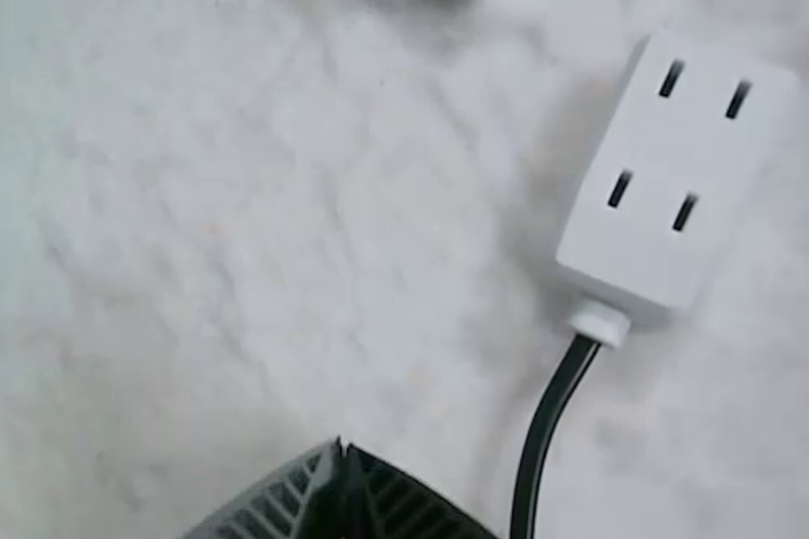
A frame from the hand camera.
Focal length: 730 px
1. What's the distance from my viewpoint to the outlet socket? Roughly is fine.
about 120 mm
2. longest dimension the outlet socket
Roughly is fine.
about 43 mm
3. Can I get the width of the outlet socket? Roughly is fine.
about 24 mm
